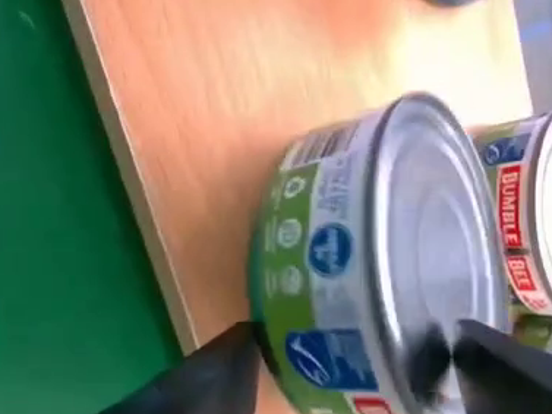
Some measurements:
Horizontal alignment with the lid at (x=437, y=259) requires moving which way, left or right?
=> right
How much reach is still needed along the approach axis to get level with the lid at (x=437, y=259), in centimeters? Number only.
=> 0.7
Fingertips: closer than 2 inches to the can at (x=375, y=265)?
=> Yes.
